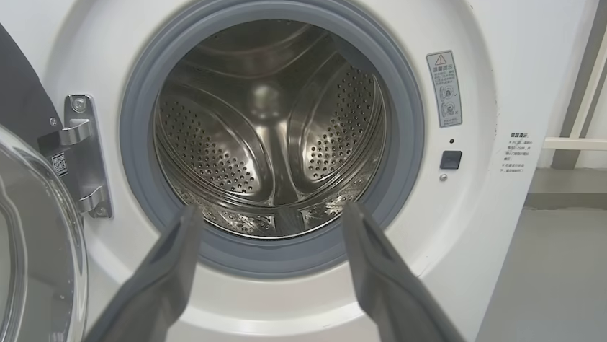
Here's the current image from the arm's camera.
Seen from the camera, of the spot at (x=127, y=205) and the spot at (x=66, y=209) the further one is the spot at (x=127, y=205).
Along the camera's viewing axis, the spot at (x=480, y=123) is 40.8cm out.
Of the pair the spot at (x=441, y=266) and the spot at (x=196, y=161), the one farther out is the spot at (x=196, y=161).
The range from the camera to the spot at (x=537, y=136) is 40.9cm.
The depth of the spot at (x=271, y=174) is 79.3cm.
The spot at (x=66, y=209) and the spot at (x=127, y=205) sit about 18.5cm from each other.
